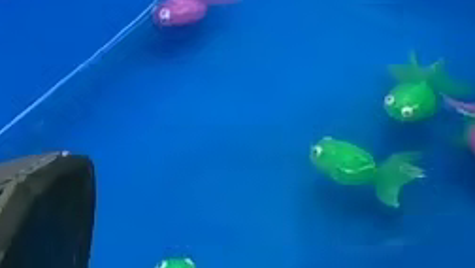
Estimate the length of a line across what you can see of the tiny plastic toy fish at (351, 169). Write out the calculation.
Physical size ≈ 3.4 cm
Opposite edges: (314, 163), (410, 181)
Size in pixels = √((410 - 314)² + (181 - 163)²) = 98 px
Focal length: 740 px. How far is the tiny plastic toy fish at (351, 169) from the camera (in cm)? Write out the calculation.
Distance from the camera = focal length · physical size / size in pixels = 740 · 3.4 / 98 = 25.7 cm
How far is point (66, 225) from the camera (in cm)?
8.5
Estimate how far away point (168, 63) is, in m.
0.301
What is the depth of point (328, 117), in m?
0.284
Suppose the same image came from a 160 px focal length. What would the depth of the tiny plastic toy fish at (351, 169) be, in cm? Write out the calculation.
Distance from the camera = focal length · physical size / size in pixels = 160 · 3.4 / 98 = 5.6 cm
